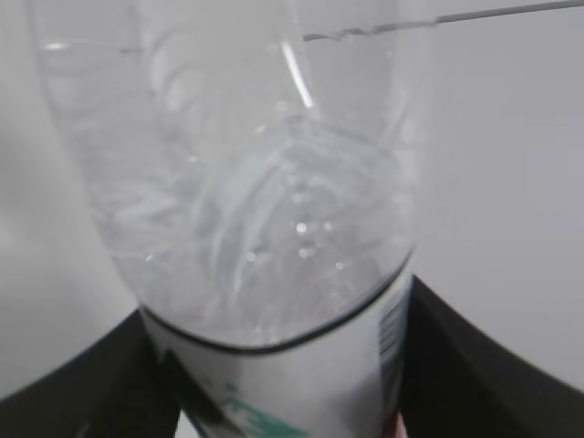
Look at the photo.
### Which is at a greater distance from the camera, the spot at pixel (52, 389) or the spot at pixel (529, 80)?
the spot at pixel (529, 80)

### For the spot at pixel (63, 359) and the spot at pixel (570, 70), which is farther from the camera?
the spot at pixel (570, 70)

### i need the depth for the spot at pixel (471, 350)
about 0.079 m

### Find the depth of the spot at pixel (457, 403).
about 0.070 m

